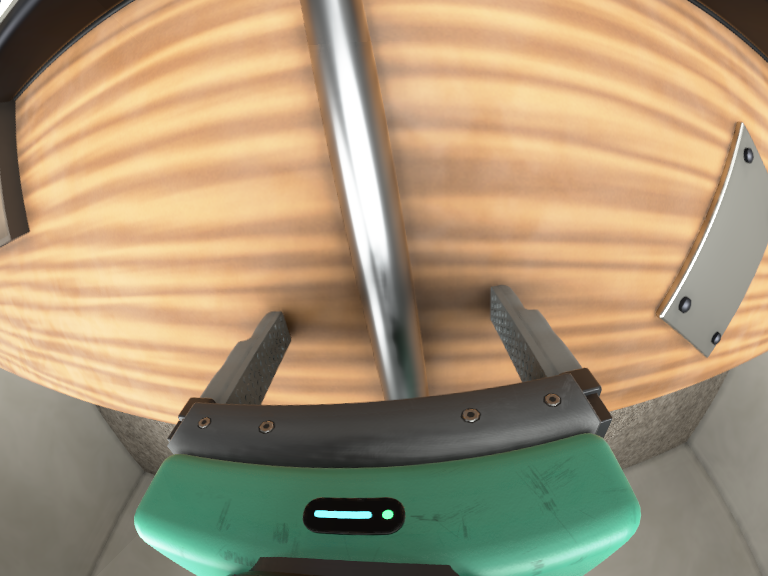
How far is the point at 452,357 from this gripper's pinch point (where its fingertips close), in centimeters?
4.9

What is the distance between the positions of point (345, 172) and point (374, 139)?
0.055 ft

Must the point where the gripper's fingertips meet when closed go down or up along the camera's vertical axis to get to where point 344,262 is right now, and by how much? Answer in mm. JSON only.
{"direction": "up", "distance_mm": 27}

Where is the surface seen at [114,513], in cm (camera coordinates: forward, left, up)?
(124.2, 196.2, -164.1)

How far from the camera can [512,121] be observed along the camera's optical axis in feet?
0.405

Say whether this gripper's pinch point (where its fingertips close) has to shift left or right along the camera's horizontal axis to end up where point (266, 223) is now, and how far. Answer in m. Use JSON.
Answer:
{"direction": "left", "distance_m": 0.060}

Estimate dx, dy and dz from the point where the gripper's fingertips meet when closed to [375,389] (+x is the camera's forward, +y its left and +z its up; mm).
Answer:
(25, 6, -49)

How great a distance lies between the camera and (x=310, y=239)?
15.0 cm

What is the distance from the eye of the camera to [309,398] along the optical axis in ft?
0.639

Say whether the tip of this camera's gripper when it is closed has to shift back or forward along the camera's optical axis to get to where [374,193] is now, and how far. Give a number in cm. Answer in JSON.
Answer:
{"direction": "back", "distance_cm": 4.8}

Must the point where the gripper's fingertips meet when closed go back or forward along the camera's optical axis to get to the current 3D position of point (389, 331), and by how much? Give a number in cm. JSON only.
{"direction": "back", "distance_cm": 2.3}

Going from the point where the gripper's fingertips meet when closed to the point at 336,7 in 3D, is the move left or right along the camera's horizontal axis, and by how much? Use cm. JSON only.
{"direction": "left", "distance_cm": 1.9}

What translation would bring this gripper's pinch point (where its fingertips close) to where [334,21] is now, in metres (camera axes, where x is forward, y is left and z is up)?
(-0.077, 0.020, 0.115)

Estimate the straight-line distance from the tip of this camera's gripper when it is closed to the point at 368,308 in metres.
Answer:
0.026

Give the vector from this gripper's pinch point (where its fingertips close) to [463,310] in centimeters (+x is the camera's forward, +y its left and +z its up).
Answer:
(0.0, -4.2, 0.2)

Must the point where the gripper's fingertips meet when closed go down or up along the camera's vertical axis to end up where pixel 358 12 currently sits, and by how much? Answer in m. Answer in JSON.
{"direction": "up", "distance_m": 0.122}

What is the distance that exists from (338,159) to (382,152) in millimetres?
17

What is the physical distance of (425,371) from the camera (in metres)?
0.165

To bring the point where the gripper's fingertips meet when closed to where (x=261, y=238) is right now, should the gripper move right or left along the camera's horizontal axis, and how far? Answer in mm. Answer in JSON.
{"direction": "left", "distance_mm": 63}

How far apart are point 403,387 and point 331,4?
17.6 cm
